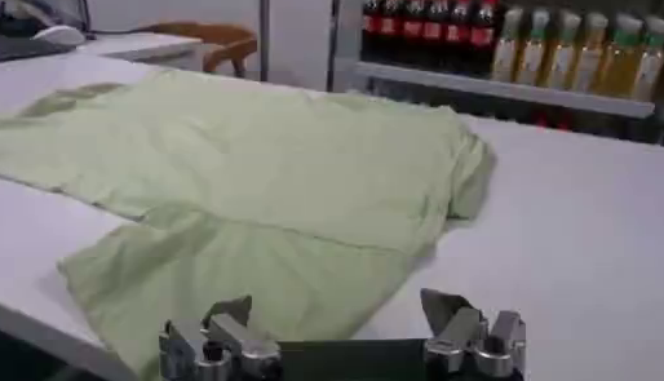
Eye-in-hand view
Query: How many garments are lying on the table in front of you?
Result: One
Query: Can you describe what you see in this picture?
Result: A light green shirt is spread out on a white table in front of a gripper, with shelves of bottled drinks in the background.
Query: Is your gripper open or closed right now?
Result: It is open
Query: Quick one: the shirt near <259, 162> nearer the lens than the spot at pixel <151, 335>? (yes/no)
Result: no
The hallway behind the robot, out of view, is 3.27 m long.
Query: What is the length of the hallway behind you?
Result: 3.27 m
